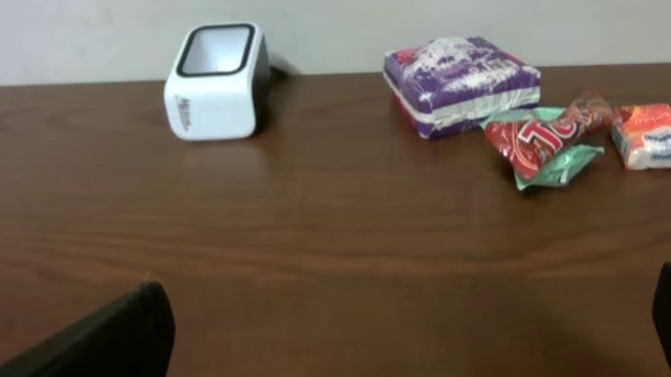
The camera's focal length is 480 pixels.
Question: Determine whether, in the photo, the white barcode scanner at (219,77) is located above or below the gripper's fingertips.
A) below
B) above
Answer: B) above

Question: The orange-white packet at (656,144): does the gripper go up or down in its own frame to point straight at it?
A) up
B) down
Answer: B) down

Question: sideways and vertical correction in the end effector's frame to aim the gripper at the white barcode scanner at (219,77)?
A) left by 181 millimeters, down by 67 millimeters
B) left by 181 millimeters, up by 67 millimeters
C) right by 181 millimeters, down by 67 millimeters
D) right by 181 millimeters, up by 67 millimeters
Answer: A) left by 181 millimeters, down by 67 millimeters

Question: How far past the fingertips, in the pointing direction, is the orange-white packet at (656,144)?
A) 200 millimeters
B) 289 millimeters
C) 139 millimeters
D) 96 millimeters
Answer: B) 289 millimeters

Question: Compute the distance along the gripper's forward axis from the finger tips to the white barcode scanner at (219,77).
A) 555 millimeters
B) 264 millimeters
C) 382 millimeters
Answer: C) 382 millimeters

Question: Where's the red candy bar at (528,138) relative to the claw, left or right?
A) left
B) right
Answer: B) right

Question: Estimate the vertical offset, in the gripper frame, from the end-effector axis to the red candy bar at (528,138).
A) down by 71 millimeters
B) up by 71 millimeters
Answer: A) down by 71 millimeters

